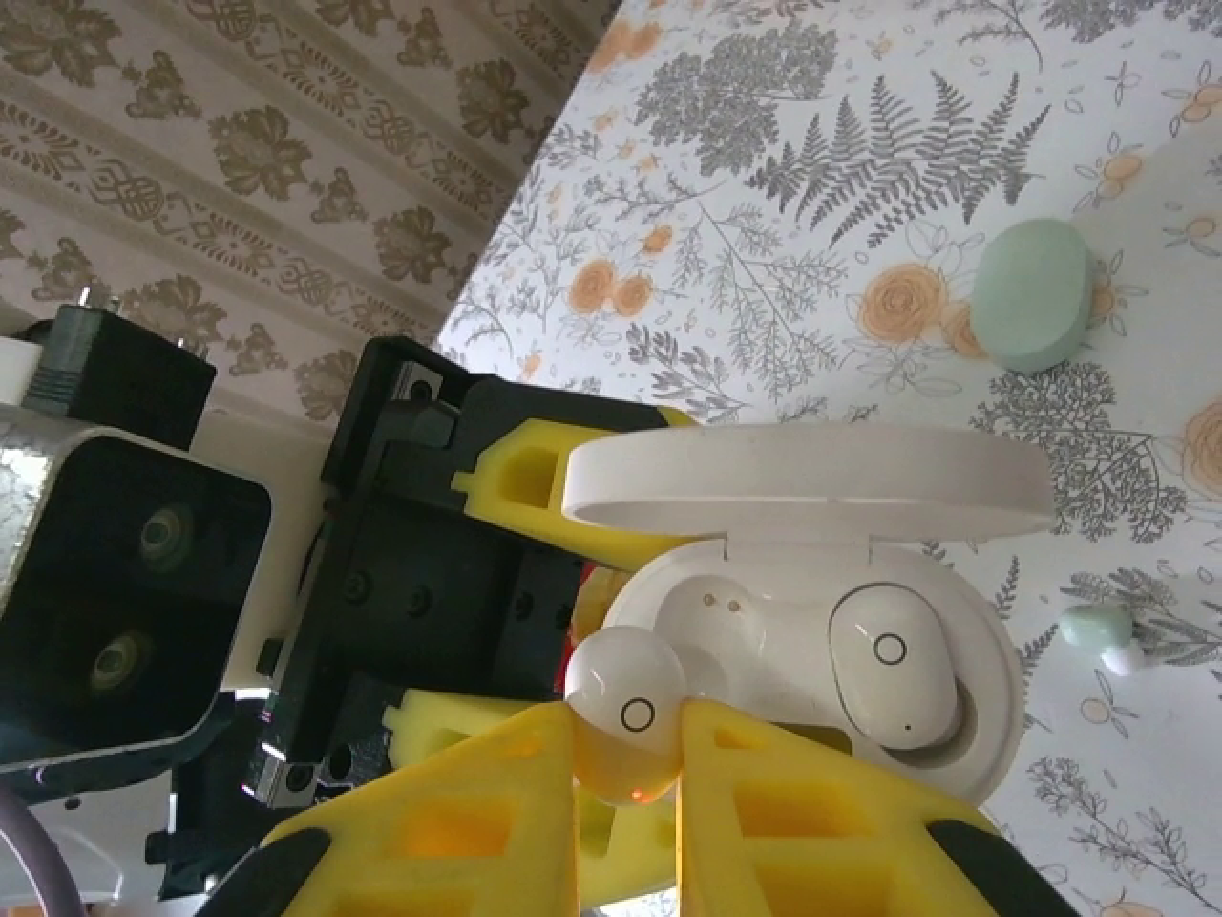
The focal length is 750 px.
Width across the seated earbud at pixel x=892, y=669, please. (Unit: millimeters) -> Probably around 15 mm.
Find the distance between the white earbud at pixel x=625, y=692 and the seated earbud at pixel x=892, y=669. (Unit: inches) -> Close to 1.4 in.
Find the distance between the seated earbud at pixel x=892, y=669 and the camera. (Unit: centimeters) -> Close to 9.6 cm.
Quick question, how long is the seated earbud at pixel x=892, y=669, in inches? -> 0.8 in or so.
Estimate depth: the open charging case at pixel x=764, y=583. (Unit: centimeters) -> Somewhere near 10.6 cm.
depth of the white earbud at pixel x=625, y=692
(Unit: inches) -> Its depth is about 3.4 in.
